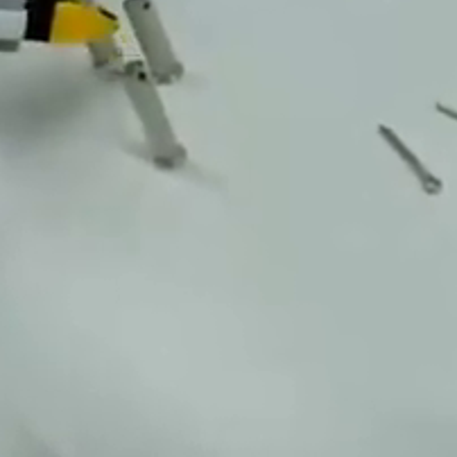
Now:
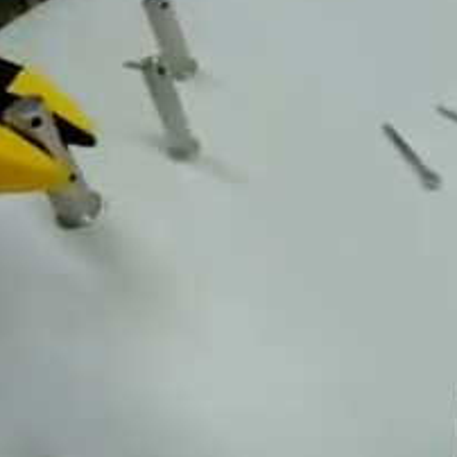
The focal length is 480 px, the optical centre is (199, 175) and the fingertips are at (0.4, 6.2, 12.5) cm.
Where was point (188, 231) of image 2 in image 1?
[176, 242]
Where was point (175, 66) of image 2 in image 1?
[158, 71]
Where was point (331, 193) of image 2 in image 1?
[324, 199]
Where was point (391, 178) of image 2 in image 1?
[387, 181]
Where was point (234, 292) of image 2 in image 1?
[224, 306]
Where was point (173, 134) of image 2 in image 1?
[157, 142]
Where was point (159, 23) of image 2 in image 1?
[141, 26]
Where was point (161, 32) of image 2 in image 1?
[143, 35]
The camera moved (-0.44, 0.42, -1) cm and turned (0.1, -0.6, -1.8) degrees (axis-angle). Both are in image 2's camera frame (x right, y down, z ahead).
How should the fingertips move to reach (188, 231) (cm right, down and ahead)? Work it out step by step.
In image 1: (176, 242)
Lens distortion: small
Without the rotation = (176, 242) rotated by (-0.1, 0.6, 1.8) degrees = (179, 242)
Parallax in y = 242 - 231 = 11 px
Pixels from centre = 242 - 175 = 67 px
Depth = (focal length * move down - pixels from centre * move ahead) / parallax = (480 * 0.42 - 67 * (-1)) / 11 = (201.6 - (-67)) / 11 = 268.6 / 11 = 24.4 cm
Right of the camera = (x - centre x) * depth / focal length = (188 - 199) * 24.4 / 480 = -0.6 cm
Down from the camera = (y - centre y) * depth / focal length = (231 - 175) * 24.4 / 480 = 2.8 cm
From the fingertips = (right, down, depth) - fingertips = (-0.6, 2.8, 24.4) - (0.4, 6.2, 12.5) = (-1.0, -3.4, 11.9) cm
Between the fingers? no
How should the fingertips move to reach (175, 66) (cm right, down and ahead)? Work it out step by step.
In image 1: (158, 71)
Lens distortion: small
Without the rotation = (158, 71) rotated by (-0.1, 0.6, 1.8) degrees = (166, 71)
Parallax in x = 166 - 175 = -9 px, too small to triangulate
Depth ≈ 34.3 cm
Right of the camera = (x - centre x) * depth / focal length = (175 - 199) * 34.3 / 480 = -1.7 cm
Down from the camera = (y - centre y) * depth / focal length = (66 - 175) * 34.3 / 480 = -7.8 cm
From the fingertips = (right, down, depth) - fingertips = (-1.7, -7.8, 34.3) - (0.4, 6.2, 12.5) = (-2.1, -14.0, 21.8) cm
Between the fingers? no
